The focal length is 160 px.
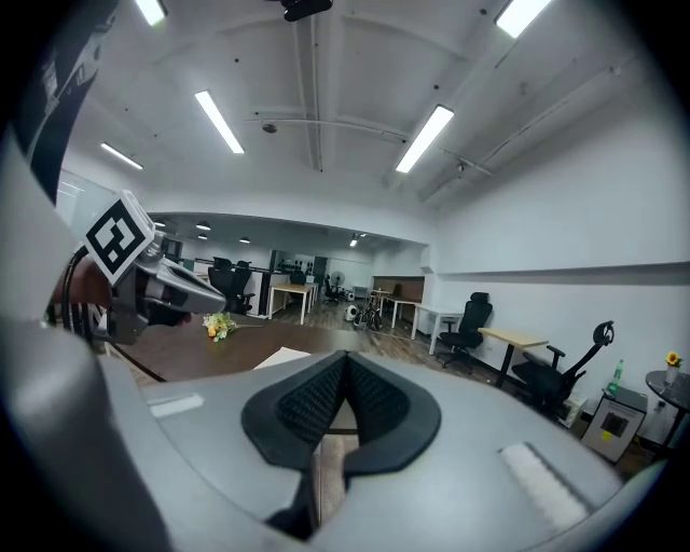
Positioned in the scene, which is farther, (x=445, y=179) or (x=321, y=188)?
(x=321, y=188)

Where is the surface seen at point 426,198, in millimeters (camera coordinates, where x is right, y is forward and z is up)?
(1710, 3208, 1605)

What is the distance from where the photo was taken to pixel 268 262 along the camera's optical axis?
16.355 feet

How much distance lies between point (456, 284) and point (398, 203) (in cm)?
204.5

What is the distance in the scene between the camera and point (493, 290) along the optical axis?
6.360ft

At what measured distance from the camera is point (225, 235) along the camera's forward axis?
15.401ft

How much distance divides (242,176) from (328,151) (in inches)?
78.82

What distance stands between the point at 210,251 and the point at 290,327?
18.988 feet

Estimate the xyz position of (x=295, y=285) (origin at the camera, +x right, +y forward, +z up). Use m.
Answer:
(-1.382, 4.159, -0.350)

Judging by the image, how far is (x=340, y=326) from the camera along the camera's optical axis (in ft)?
11.631

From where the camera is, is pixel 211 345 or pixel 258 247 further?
pixel 258 247

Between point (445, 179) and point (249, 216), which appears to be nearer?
point (445, 179)

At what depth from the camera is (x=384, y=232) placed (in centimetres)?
321.2

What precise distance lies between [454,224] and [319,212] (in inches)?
105.08

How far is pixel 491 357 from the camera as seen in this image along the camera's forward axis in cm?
172.8

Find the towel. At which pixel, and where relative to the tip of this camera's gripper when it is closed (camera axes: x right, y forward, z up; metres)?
(284, 355), offset (-0.270, 0.524, -0.307)

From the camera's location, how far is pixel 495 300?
1.874m

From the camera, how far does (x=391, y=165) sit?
2.779 meters
